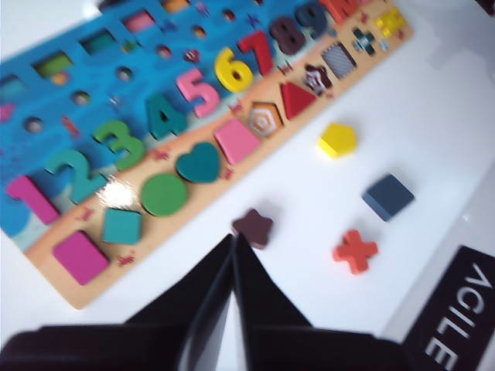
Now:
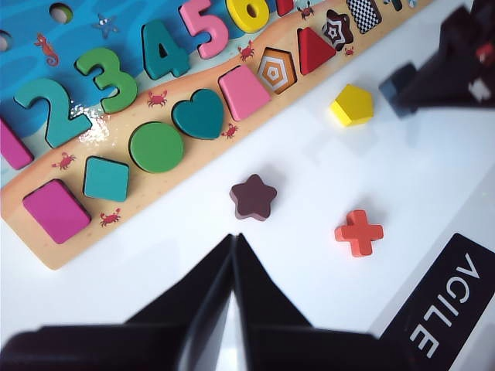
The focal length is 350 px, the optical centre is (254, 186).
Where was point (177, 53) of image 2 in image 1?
[176, 116]
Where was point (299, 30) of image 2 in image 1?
[281, 84]
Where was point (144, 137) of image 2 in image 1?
[152, 188]
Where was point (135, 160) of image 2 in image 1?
[145, 207]
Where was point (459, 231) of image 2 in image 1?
[463, 243]
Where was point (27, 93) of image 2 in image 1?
[54, 162]
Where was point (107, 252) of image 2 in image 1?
[125, 291]
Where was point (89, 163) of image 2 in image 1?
[106, 214]
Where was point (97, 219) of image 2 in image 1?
[114, 262]
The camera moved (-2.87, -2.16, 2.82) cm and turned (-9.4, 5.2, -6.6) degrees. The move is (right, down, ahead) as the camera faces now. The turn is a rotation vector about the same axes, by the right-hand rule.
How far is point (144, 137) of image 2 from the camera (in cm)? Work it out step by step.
In image 1: (152, 188)
Lens distortion: small
With the camera's turn undone = (152, 188) rotated by (9.4, -5.2, 6.6) degrees = (118, 115)
Shift in x = 118 - 144 = -26 px
Pixels from centre = 118 - 254 = -136 px
Depth = (focal length × move right - pixels from centre × move ahead) / shift = (350 × (-2.87) - (-136) × 2.82) / (-26) = (-1004.5 - (-383.52)) / (-26) = -620.98 / (-26) = 23.9 cm
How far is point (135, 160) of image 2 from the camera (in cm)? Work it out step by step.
In image 1: (145, 207)
Lens distortion: small
With the camera's turn undone = (145, 207) rotated by (9.4, -5.2, 6.6) degrees = (110, 134)
Shift in y = 134 - 160 = -26 px
Pixels from centre = 134 - 186 = -52 px
Depth = (focal length × move down - pixels from centre × move ahead) / shift = (350 × (-2.16) - (-52) × 2.82) / (-26) = (-756 - (-146.64)) / (-26) = -609.36 / (-26) = 23.4 cm
